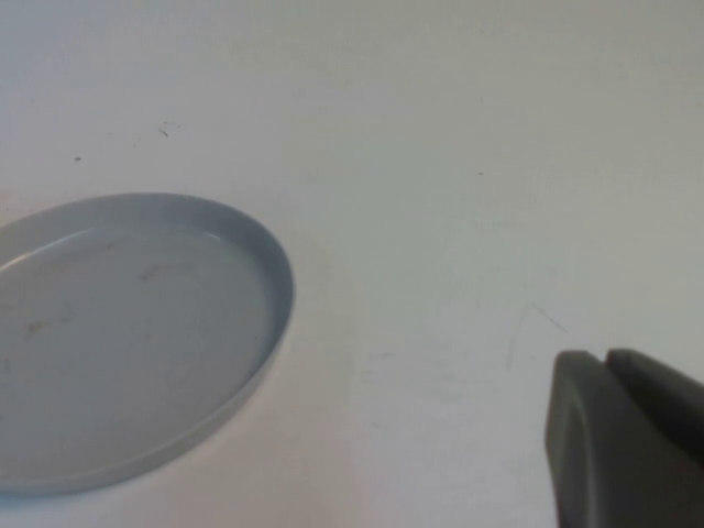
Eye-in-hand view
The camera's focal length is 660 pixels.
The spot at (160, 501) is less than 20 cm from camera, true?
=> no
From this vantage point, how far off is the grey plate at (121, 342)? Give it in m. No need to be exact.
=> 0.30 m, roughly.
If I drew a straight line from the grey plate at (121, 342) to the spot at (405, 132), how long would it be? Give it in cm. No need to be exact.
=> It's about 23 cm.
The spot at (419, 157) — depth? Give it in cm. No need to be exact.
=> Roughly 42 cm from the viewpoint.
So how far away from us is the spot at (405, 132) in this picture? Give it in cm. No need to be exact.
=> Depth: 44 cm.
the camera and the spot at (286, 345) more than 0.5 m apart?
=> no
